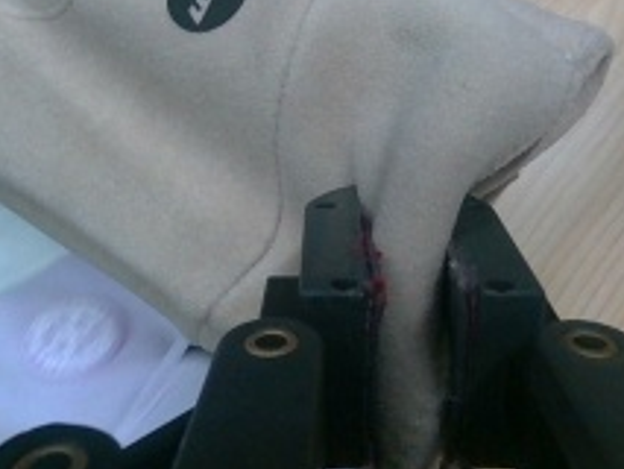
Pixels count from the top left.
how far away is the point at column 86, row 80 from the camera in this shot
About 128 millimetres.

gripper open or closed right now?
closed on the beige material

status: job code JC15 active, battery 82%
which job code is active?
The active job code is JC15.

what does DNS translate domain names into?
IP addresses

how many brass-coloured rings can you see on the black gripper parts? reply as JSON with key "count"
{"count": 3}

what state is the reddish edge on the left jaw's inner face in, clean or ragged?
ragged, frayed-looking

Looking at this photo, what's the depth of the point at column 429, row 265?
About 94 millimetres.

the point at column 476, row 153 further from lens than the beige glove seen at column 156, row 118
No.

